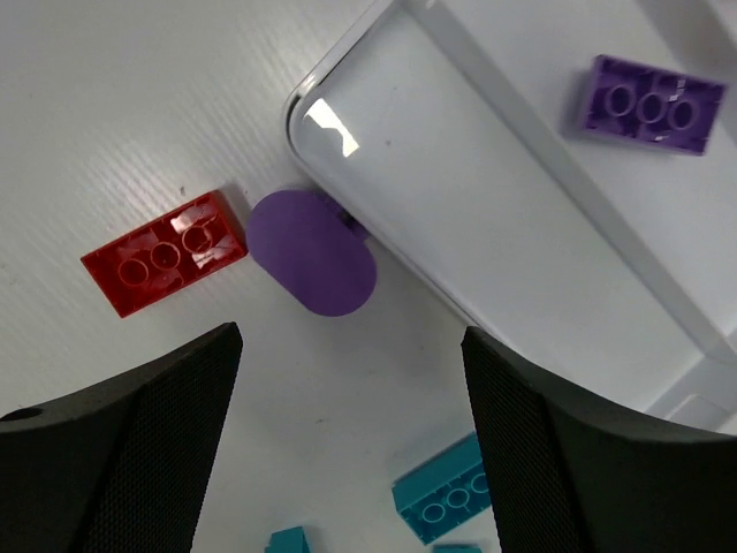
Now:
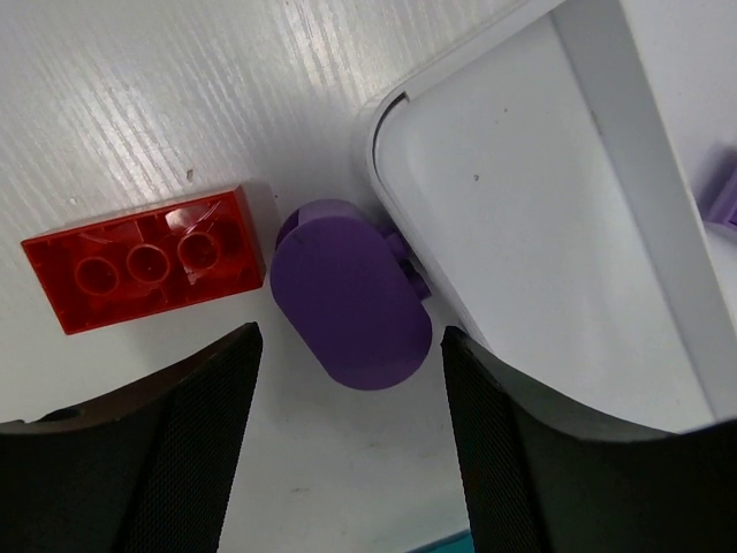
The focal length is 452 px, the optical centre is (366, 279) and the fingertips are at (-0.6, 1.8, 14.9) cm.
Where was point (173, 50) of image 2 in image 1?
[153, 107]
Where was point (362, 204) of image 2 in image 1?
[305, 183]
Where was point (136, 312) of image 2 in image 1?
[164, 292]
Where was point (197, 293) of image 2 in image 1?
[203, 269]
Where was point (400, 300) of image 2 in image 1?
[343, 242]
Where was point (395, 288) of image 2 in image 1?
[338, 234]
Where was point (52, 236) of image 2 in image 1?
[99, 250]
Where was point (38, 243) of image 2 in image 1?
[91, 256]
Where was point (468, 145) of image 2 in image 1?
[374, 120]
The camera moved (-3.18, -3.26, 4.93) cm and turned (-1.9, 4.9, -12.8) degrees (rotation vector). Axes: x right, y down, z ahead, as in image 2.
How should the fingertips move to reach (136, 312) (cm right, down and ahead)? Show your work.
Same point in image 1: (164, 292)
Lens distortion: small
Corrected for the turn = (164, 292) rotated by (1.9, -4.9, 12.8) degrees = (120, 226)
Shift in y = 226 − 312 = -86 px
Pixels from centre = 226 − 279 = -53 px
Depth = (focal length × move down − pixels from centre × move ahead) / shift = (452 × (-3.26) − (-53) × 4.93) / (-86) = (-1473.52 − (-261.29)) / (-86) = -1212.23 / (-86) = 14.1 cm
Right of the camera = (x − centre x) × depth / focal length = (136 − 366) × 14.1 / 452 = -7.2 cm
Down from the camera = (y − centre y) × depth / focal length = (312 − 279) × 14.1 / 452 = 1.0 cm
From the fingertips = (right, down, depth) − fingertips = (-7.2, 1.0, 14.1) − (-0.6, 1.8, 14.9) = (-6.6, -0.8, -0.8) cm
If I closed now, would that point be between the fingertips? no
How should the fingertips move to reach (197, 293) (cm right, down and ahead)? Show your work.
Same point in image 1: (203, 269)
Lens distortion: small
Corrected for the turn = (203, 269) rotated by (1.9, -4.9, 12.8) degrees = (166, 212)
Shift in y = 212 − 293 = -81 px
Pixels from centre = 212 − 279 = -67 px
Depth = (focal length × move down − pixels from centre × move ahead) / shift = (452 × (-3.26) − (-67) × 4.93) / (-81) = (-1473.52 − (-330.31)) / (-81) = -1143.21 / (-81) = 14.1 cm
Right of the camera = (x − centre x) × depth / focal length = (197 − 366) × 14.1 / 452 = -5.3 cm
Down from the camera = (y − centre y) × depth / focal length = (293 − 279) × 14.1 / 452 = 0.4 cm
From the fingertips = (right, down, depth) − fingertips = (-5.3, 0.4, 14.1) − (-0.6, 1.8, 14.9) = (-4.7, -1.4, -0.8) cm
If I closed now, would that point be between the fingertips? maybe
